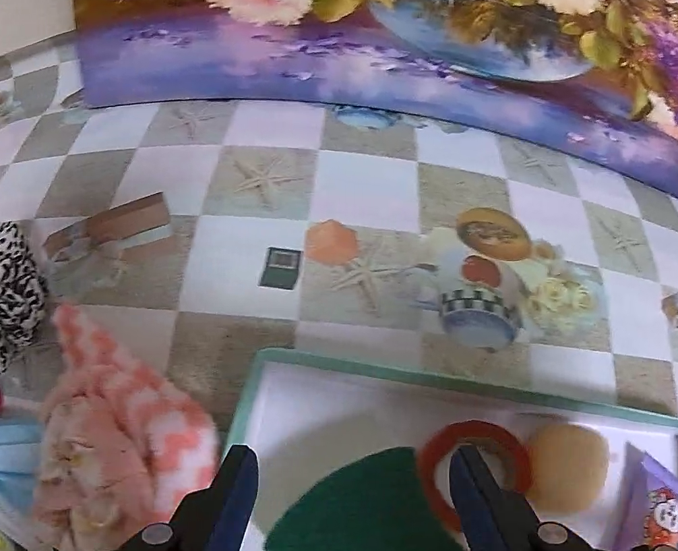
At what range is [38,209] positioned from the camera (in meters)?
0.242

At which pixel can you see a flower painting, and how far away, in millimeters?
(420, 20), 246 millimeters

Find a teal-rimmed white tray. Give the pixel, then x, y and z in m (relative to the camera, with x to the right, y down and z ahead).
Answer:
(488,399), at (0.074, 0.059, 0.186)

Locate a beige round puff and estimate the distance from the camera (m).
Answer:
[565,465], 0.168 m

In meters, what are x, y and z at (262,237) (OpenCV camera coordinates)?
(-0.044, -0.023, 0.237)

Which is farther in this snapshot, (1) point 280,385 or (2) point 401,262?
(2) point 401,262

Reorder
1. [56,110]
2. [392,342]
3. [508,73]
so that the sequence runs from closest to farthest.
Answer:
[392,342]
[508,73]
[56,110]

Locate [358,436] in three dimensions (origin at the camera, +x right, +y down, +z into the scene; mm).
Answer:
(9, 76, 186)

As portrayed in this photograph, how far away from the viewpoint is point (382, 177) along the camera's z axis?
0.266 metres

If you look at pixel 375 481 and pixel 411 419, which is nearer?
pixel 375 481

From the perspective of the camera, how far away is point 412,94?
28.8 cm

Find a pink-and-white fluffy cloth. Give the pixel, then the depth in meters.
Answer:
(110, 445), 0.138 meters

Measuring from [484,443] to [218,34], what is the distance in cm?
31.4

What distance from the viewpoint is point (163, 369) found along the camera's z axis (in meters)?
0.197

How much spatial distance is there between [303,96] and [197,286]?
0.549 ft

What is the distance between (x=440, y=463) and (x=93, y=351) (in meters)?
0.183

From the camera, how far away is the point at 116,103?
290 millimetres

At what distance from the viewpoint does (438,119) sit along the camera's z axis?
0.301m

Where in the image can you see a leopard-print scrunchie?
(6, 297)

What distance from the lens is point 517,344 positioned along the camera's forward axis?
21.9 centimetres

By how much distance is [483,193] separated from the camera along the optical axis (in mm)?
268

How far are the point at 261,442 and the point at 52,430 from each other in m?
0.100
